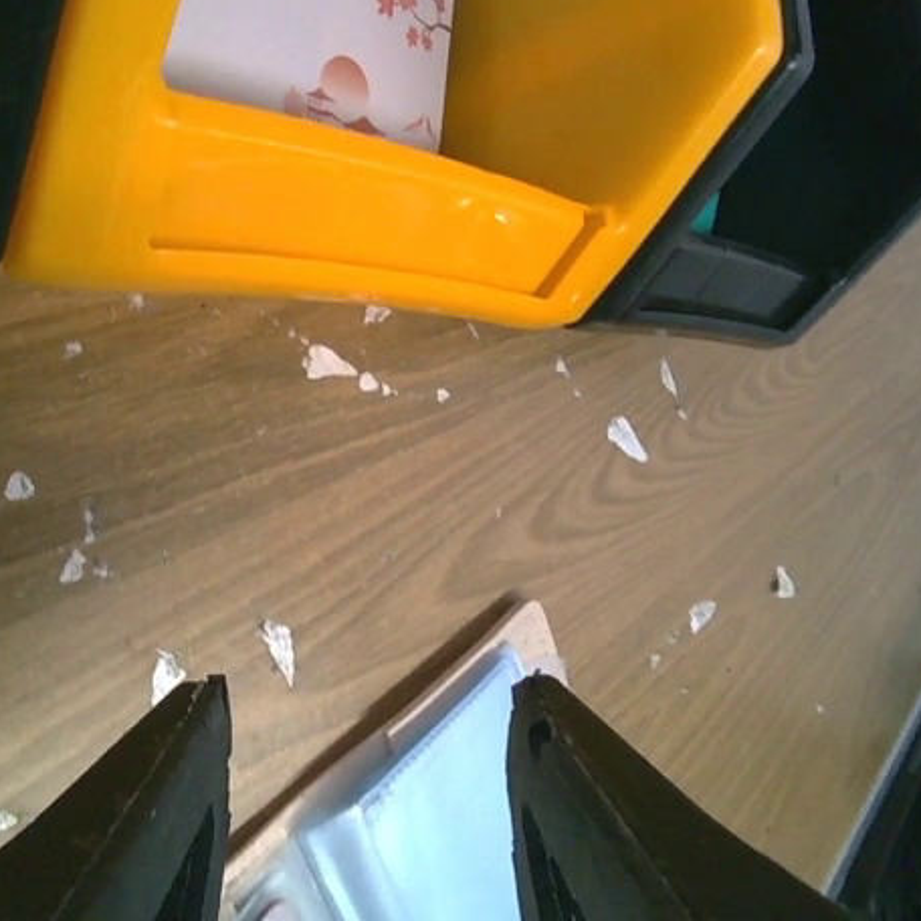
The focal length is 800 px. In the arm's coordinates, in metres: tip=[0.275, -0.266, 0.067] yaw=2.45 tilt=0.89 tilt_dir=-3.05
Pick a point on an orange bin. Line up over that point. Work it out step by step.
Orange bin: pixel (604, 67)
Where the gripper would land: (154, 676)
Error right in the image ≈ 0.068 m
Error up in the image ≈ 0.116 m
Image right, in the arm's axes = (cos(yaw), sin(yaw)) = (cos(2.45), sin(2.45)) = (-0.770, 0.638)
Image up, in the arm's axes = (-sin(yaw), cos(yaw)) = (-0.638, -0.770)
Move = error right × image right + error up × image up = 0.068 × (-0.770, 0.638) + 0.116 × (-0.638, -0.770) = (-0.126, -0.046) m
New position = tip + move = (0.275, -0.266) + (-0.126, -0.046) = (0.149, -0.312) m
Length of the move = √((-0.126)² + (-0.046)²) = 0.134 m
Already lined up (within 0.02 m)? 0.134 ≥ 0.02, so no
